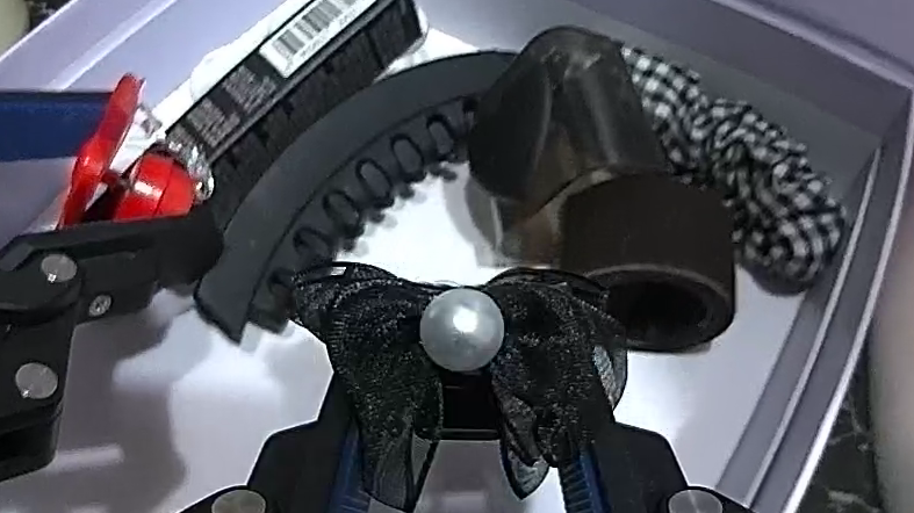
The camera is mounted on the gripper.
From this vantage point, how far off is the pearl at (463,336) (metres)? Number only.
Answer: 0.09
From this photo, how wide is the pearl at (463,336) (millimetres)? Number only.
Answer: 12
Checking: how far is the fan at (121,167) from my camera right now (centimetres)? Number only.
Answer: 15
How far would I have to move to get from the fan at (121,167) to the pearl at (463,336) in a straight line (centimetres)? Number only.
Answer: 10
